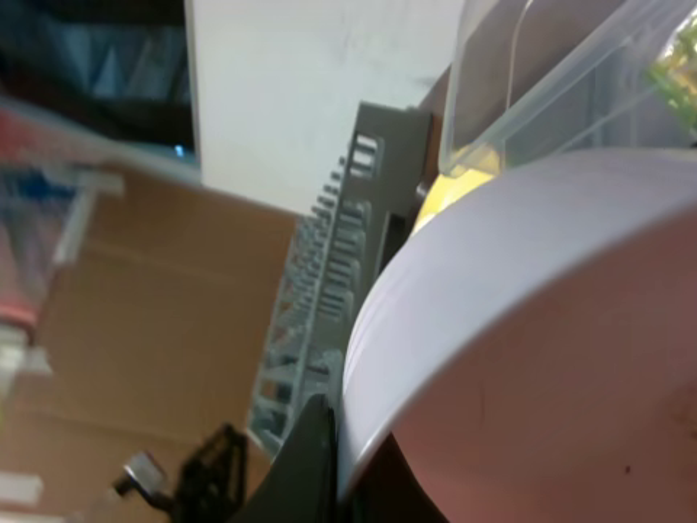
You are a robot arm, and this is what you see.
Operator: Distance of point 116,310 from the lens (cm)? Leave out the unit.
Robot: 106.8
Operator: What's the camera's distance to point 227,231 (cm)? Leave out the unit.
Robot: 117.2
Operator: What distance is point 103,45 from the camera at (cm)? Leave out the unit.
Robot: 86.8
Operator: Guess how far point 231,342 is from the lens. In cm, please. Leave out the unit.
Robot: 112.3
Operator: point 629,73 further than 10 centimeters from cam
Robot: Yes.
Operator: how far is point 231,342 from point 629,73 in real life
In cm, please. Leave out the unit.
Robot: 100.6
